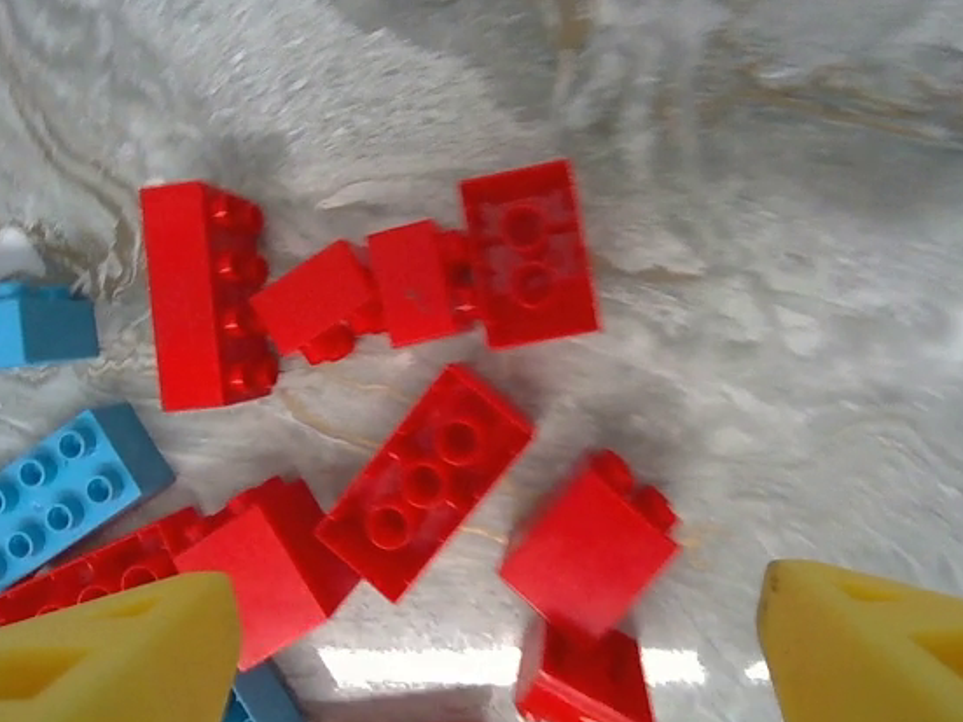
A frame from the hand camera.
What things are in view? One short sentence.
There are red bricks, blue bricks, two yellow gripper fingers and a grey marbled surface.
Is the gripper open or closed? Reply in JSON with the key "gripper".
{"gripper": "open"}
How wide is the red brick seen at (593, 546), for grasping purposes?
About 46 millimeters
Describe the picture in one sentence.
Red and blue toy building bricks lie scattered on a grey marbled surface, with yellow gripper fingers at the bottom corners.
